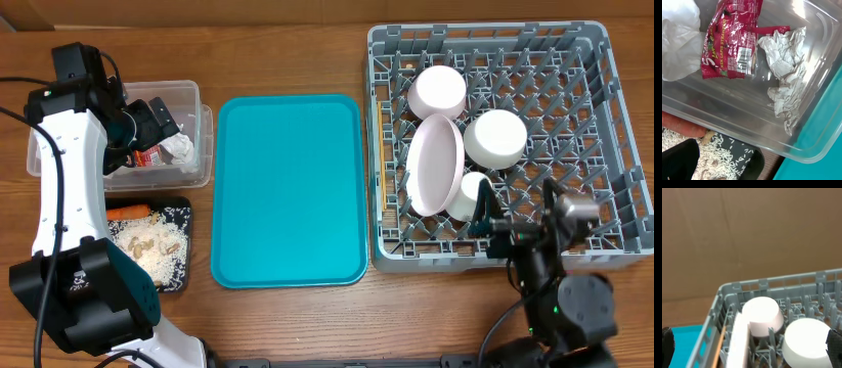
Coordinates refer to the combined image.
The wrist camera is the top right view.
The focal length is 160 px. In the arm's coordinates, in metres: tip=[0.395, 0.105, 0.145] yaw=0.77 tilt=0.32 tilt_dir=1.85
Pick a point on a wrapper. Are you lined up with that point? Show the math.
Wrapper: at (732, 40)
Where the gripper would land: (760, 96)
Gap right in the image ≈ -0.036 m
Gap up in the image ≈ 0.075 m
Image right, in the arm's axes = (cos(yaw), sin(yaw)) = (cos(0.77), sin(0.77)) = (0.718, 0.696)
Image up, in the arm's axes = (-sin(yaw), cos(yaw)) = (-0.696, 0.718)
Move = gap right × image right + gap up × image up = -0.036 × (0.718, 0.696) + 0.075 × (-0.696, 0.718) = (-0.078, 0.029) m
New position = tip + move = (0.395, 0.105) + (-0.078, 0.029) = (0.317, 0.134) m
Distance to move = √((-0.078)² + 0.029²) = 0.083 m
Lined up (within 0.02 m)? 0.083 ≥ 0.02, so no
